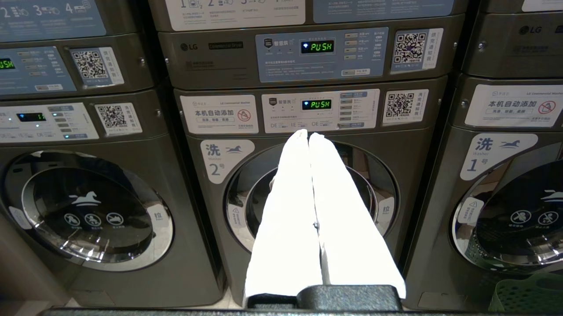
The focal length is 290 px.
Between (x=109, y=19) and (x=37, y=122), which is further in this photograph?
(x=37, y=122)

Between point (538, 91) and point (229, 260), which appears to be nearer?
point (538, 91)

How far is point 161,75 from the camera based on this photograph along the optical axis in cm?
74.7

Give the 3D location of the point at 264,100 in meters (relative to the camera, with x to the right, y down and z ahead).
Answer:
(-0.047, -0.146, 0.702)

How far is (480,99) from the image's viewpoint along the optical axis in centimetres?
68.7

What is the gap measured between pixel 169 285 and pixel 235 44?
3.293ft

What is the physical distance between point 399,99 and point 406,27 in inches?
6.48

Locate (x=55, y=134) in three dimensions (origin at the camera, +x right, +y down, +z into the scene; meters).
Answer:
(-0.612, -0.069, 0.769)

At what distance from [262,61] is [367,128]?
311mm

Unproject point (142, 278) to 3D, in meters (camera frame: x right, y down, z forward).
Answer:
(-0.562, 0.471, 1.142)

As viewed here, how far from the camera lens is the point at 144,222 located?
3.209ft

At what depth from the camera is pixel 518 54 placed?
0.617 meters

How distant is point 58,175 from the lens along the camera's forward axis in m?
0.876

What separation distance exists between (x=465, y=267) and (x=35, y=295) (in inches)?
69.62

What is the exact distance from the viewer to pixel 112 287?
1183 mm

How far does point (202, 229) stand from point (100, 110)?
51.2 centimetres

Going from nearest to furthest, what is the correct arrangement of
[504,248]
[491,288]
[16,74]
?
[16,74]
[504,248]
[491,288]

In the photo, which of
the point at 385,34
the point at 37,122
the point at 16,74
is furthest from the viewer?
the point at 37,122

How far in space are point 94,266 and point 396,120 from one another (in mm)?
1178

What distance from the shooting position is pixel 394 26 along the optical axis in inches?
23.93

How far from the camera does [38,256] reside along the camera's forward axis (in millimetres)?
1115

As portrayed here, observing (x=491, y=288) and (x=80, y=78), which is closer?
(x=80, y=78)

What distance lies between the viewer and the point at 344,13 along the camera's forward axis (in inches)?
23.25
